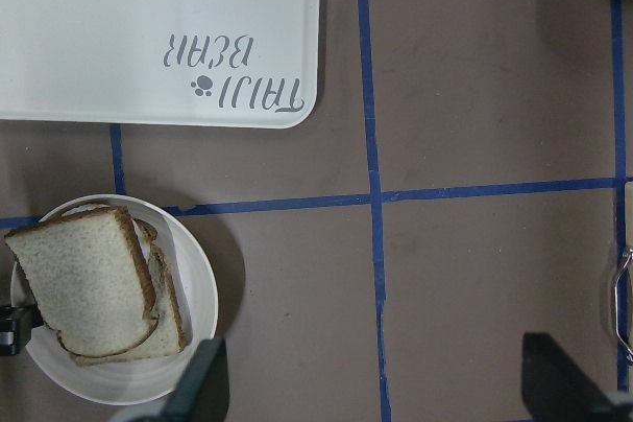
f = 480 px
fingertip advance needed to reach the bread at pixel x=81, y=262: 263 mm
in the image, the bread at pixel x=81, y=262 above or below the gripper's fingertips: above
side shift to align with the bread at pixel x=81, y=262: 237 mm to the left
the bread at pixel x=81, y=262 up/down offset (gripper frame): 52 mm down
